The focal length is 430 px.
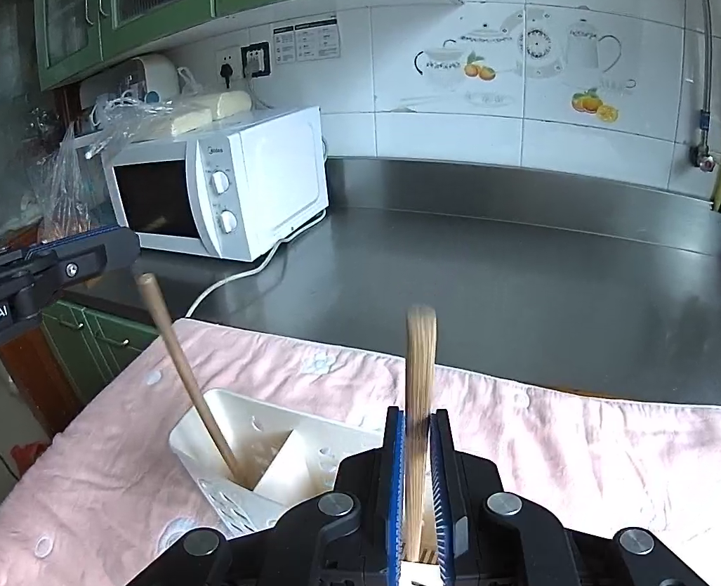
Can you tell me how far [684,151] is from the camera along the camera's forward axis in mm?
667

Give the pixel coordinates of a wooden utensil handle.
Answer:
[188,376]

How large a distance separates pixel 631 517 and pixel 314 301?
1.717 feet

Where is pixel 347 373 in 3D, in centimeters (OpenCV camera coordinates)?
(-1.6, 9.3, 50.0)

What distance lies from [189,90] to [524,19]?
0.777m

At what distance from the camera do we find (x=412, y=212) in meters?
0.973

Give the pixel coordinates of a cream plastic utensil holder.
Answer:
(265, 454)

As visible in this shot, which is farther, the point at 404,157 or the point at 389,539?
the point at 404,157

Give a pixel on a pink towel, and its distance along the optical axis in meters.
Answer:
[588, 454], 0.355 meters

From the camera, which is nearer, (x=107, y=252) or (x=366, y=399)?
(x=107, y=252)

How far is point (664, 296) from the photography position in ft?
1.965

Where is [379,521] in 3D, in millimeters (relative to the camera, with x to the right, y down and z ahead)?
(3, 43, 73)

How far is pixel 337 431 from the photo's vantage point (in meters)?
0.253

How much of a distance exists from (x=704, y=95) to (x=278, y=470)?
945mm

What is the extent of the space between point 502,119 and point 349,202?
412mm

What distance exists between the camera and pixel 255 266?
31.33 inches

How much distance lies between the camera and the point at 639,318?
0.553 meters

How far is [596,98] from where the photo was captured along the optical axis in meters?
0.709

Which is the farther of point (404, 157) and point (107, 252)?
point (404, 157)

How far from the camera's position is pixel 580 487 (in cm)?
32.5
